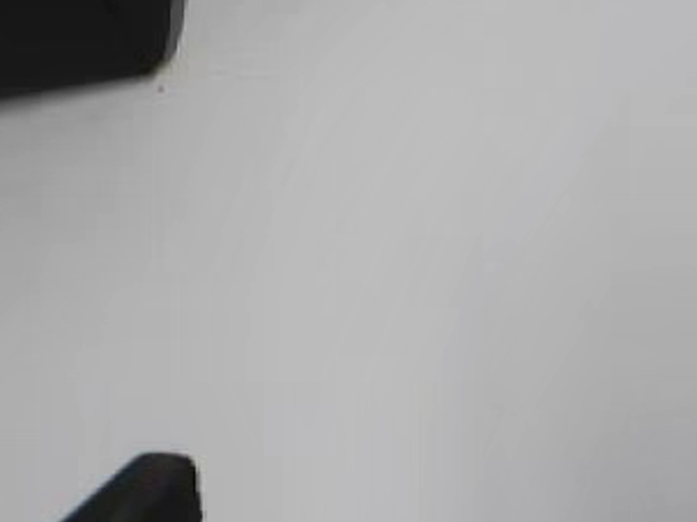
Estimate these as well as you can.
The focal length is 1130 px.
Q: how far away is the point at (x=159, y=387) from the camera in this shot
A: 13.8 inches
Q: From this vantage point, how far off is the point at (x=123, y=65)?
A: 15.8 inches
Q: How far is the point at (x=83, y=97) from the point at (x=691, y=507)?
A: 9.7 inches
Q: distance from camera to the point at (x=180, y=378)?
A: 13.8 inches
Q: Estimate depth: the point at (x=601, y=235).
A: 13.6 inches
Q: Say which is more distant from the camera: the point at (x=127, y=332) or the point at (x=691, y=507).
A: The point at (x=127, y=332)
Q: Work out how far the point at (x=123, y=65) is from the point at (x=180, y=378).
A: 4.6 inches
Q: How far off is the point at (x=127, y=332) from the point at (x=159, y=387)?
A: 0.9 inches
